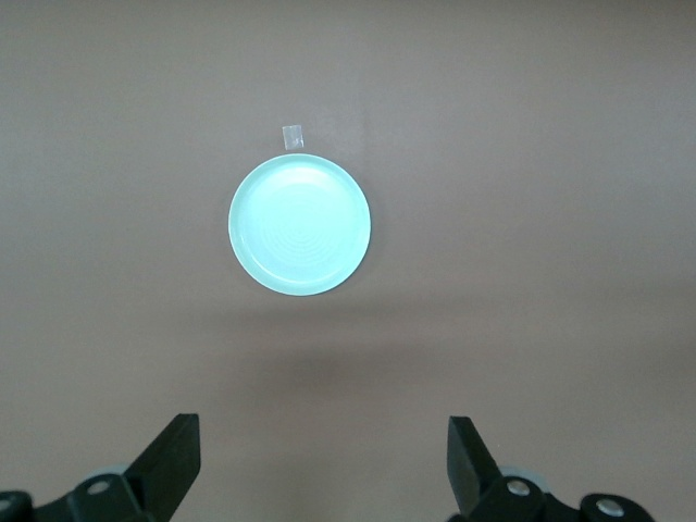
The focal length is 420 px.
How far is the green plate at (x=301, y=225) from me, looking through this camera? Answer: 22.2 in
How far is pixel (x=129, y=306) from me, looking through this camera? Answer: 22.6 in
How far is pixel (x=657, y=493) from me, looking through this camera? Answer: 25.0 in
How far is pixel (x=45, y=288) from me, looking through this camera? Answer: 22.3 in
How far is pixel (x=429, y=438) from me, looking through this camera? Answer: 24.1 in
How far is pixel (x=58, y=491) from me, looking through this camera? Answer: 23.8 in
